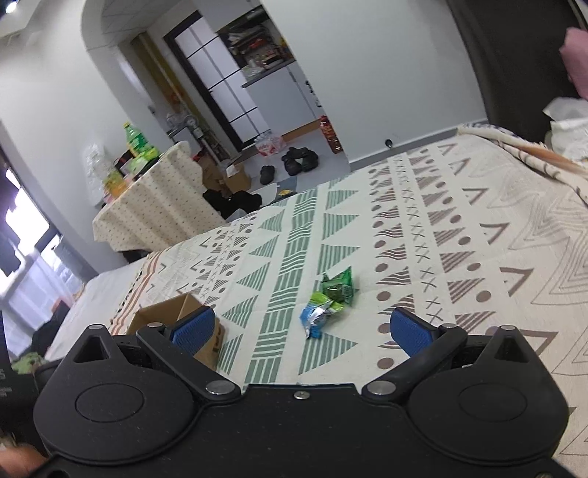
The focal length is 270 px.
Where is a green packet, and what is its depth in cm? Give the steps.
Pixel: (338, 287)
Edge pixels: (321, 290), (353, 285)
Size in pixels = sqrt((353 - 321)^2 + (290 - 285)^2) = 32 px
Actual size: about 4.2 cm
Depth = focal length * actual size / size in pixels = 270 * 4.2 / 32 = 35.4 cm
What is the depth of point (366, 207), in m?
0.474
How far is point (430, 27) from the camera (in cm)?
92.6
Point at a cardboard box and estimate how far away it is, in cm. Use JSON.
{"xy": [165, 316], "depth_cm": 41.2}
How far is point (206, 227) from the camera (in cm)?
108.9
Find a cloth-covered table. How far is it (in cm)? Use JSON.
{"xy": [154, 199], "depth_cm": 92.5}
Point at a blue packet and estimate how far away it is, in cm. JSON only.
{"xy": [312, 320], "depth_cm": 32.4}
